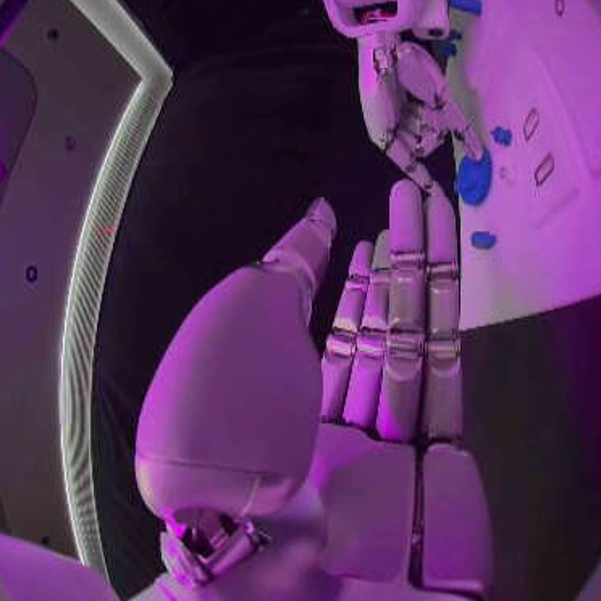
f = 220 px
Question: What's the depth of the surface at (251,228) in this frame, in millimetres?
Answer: 688 mm

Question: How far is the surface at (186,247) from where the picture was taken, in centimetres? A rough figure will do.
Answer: 77 cm

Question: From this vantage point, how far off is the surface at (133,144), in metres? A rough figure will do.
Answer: 0.98 m

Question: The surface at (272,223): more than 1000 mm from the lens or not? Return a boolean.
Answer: false

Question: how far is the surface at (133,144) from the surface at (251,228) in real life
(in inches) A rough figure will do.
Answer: 42 in

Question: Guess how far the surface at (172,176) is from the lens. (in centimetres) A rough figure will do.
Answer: 86 cm

